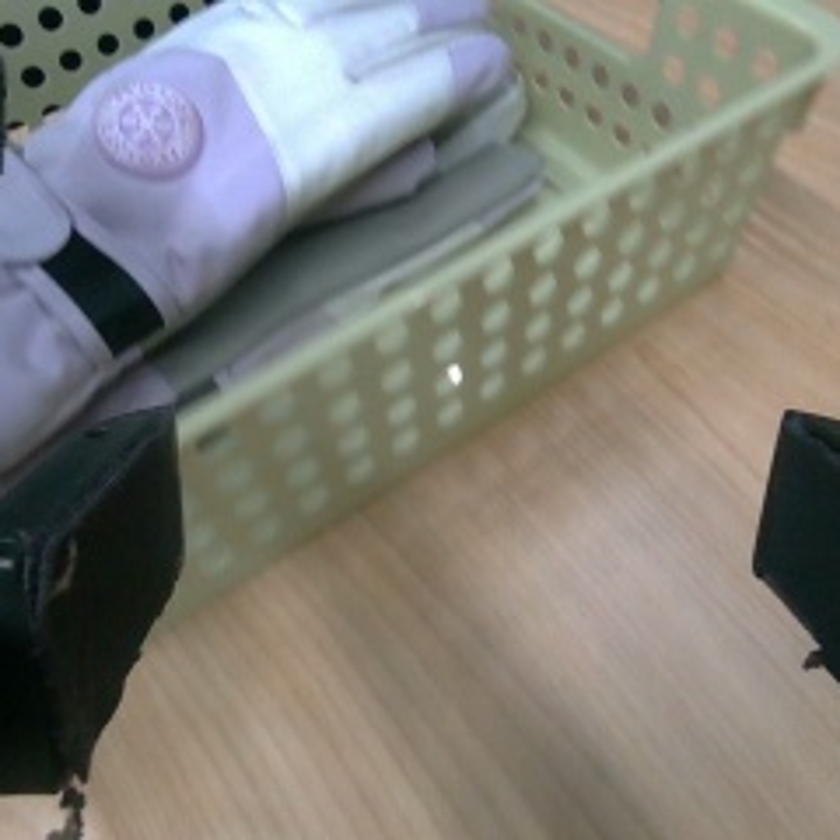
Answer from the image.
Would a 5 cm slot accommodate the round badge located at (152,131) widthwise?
yes
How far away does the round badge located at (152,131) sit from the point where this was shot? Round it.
Estimated at 0.22 m.
